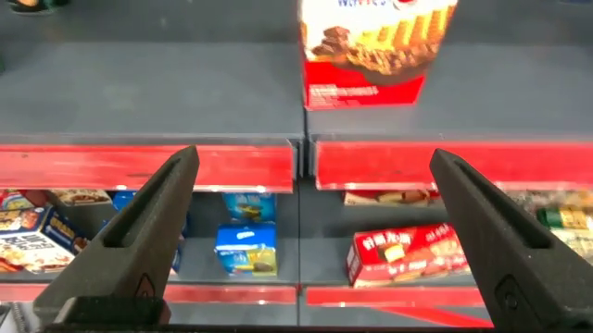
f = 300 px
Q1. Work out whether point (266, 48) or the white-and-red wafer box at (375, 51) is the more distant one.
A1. Point (266, 48).

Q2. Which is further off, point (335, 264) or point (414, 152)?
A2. Point (335, 264).

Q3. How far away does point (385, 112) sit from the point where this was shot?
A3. 254 millimeters.

